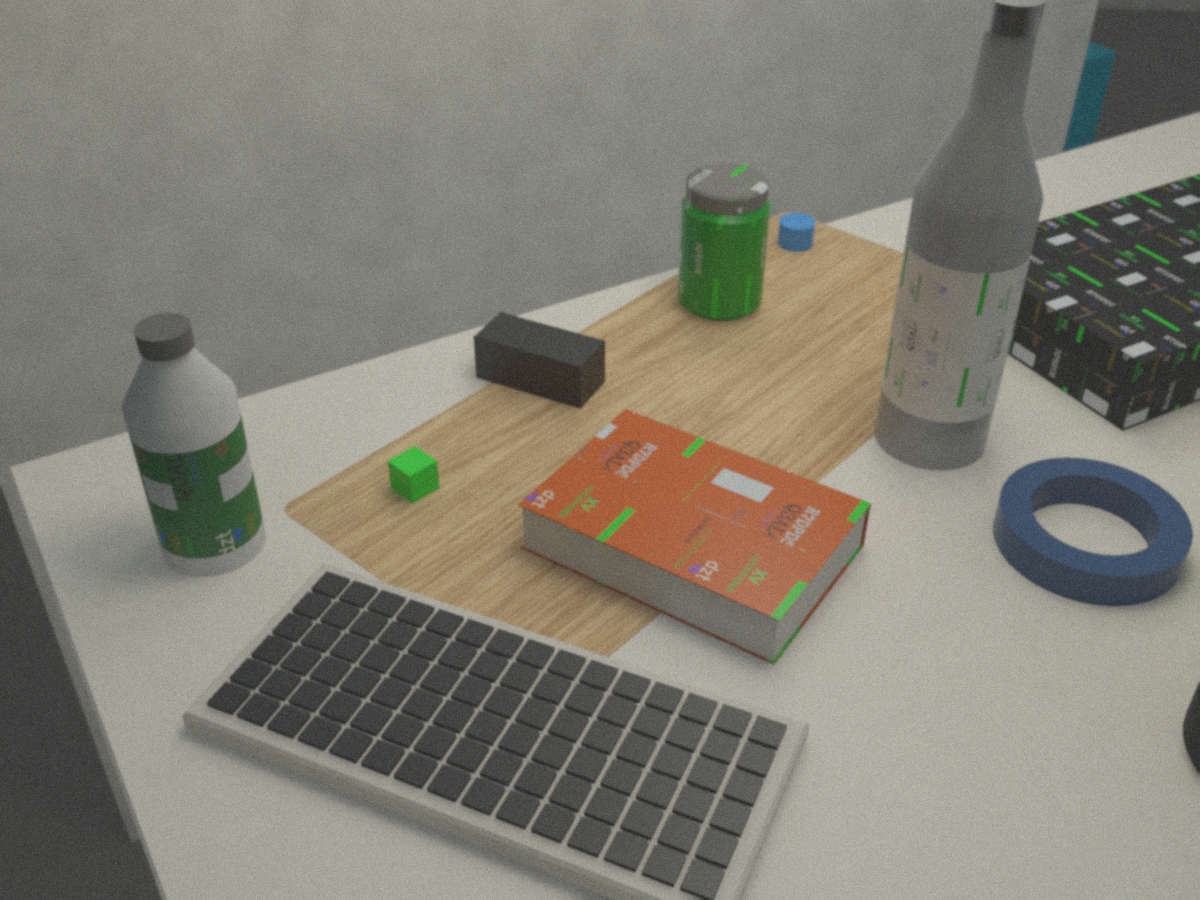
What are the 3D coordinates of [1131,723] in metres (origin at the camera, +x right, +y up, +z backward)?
(0.284, -0.146, -0.673)

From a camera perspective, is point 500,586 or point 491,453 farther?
point 491,453

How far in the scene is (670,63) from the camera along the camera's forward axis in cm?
134.1

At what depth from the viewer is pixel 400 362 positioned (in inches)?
37.39

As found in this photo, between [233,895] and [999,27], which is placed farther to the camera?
[999,27]

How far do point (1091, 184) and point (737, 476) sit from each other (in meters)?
0.623

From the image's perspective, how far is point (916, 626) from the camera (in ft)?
2.395

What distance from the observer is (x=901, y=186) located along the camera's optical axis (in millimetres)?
1630

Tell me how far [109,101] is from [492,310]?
46.3 centimetres

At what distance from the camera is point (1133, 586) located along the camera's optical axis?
734 mm

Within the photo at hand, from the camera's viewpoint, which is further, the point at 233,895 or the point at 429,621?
the point at 429,621

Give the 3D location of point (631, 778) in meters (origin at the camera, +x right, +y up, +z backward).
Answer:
(0.016, -0.162, -0.623)

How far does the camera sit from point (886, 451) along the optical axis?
860mm

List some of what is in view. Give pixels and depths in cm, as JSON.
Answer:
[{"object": "bottle", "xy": [965, 260], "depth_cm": 75.1}, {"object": "jar", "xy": [723, 241], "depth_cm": 94.8}]

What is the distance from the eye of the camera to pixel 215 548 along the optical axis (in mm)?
750

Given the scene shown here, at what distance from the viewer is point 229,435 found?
72.0 cm

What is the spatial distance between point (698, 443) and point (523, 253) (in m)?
0.617

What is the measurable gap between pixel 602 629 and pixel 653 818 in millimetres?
145
